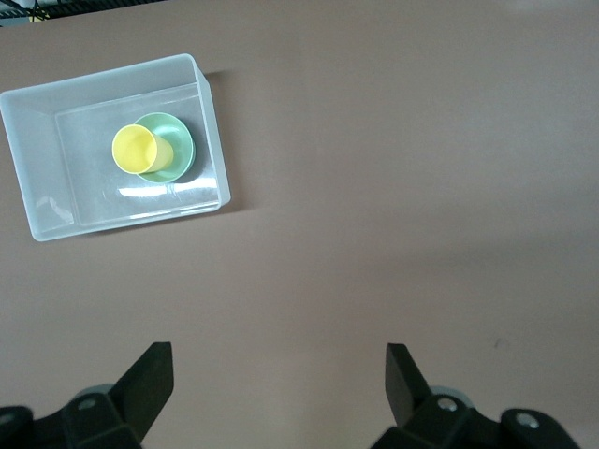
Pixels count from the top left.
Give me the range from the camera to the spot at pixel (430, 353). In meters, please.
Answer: 0.668 meters
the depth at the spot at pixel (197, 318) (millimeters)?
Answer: 686 millimeters
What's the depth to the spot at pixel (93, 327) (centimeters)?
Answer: 69.9 centimeters
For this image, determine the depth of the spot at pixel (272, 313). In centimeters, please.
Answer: 67.7 centimeters
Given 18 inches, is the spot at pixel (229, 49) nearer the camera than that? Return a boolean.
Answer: false
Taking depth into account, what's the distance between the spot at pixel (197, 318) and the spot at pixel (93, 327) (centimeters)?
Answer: 21.0 centimeters
